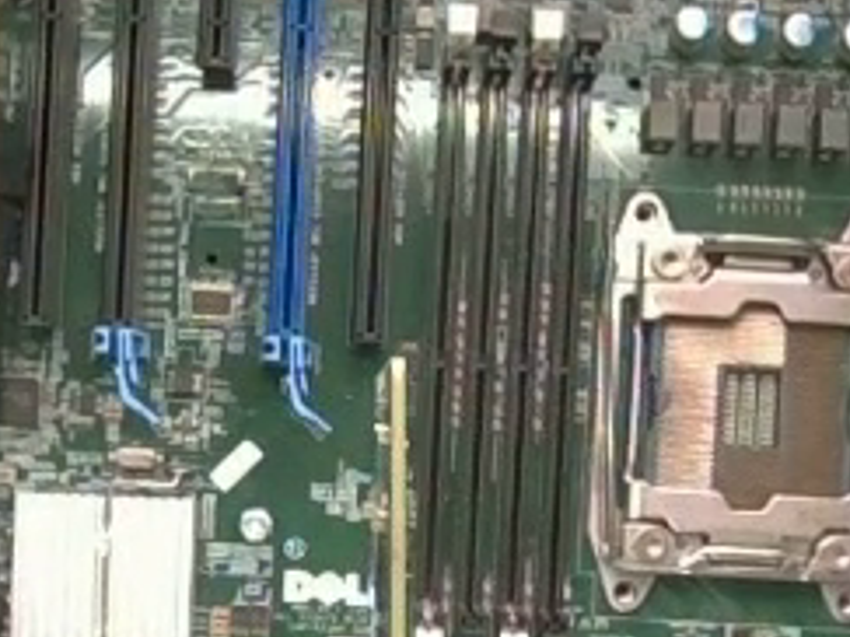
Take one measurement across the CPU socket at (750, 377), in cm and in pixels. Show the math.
True size ≈ 8.4 cm
Opposite edges: (741, 574), (757, 238)
Size in pixels = √((757 − 741)² + (574 − 238)²) = 336 px
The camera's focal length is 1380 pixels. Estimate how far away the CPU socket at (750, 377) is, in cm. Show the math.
Distance = focal length × true size / size in pixels = 1380 × 8.4 / 336 = 34.5 cm
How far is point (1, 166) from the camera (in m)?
0.328
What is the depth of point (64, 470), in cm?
34.9
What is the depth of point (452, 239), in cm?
34.5
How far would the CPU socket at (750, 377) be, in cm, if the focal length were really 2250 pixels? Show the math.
Distance = focal length × true size / size in pixels = 2250 × 8.4 / 336 = 56.2 cm
